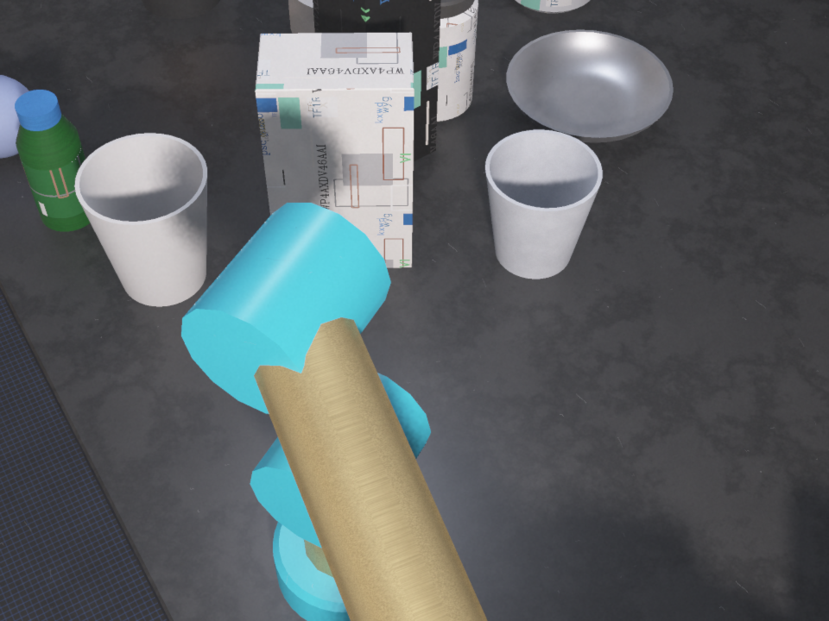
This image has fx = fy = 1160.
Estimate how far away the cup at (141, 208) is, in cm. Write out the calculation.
True size ~ 12.3 cm
Edge pixels: (141, 134), (141, 303)
Apparent size = 303 - 134 = 169 px
Depth = focal length * true size / apparent size = 1160 * 12.3 / 169 = 84.4 cm
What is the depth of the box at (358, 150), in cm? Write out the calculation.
True size ~ 10.2 cm
Edge pixels: (262, 150), (413, 150)
Apparent size = 413 - 262 = 151 px
Depth = focal length * true size / apparent size = 1160 * 10.2 / 151 = 78.4 cm
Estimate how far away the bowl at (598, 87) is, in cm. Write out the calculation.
True size ~ 13.8 cm
Edge pixels: (511, 60), (666, 109)
Apparent size = sqrt((666 - 511)**2 + (109 - 60)**2) = 163 px
Depth = focal length * true size / apparent size = 1160 * 13.8 / 163 = 98.2 cm
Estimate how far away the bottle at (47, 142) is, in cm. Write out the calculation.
True size ~ 11.5 cm
Edge pixels: (30, 90), (77, 229)
Apparent size = sqrt((77 - 30)**2 + (229 - 90)**2) = 147 px
Depth = focal length * true size / apparent size = 1160 * 11.5 / 147 = 90.7 cm
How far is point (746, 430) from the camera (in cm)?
79.2
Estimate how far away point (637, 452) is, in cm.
78.0
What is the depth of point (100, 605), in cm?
146.2
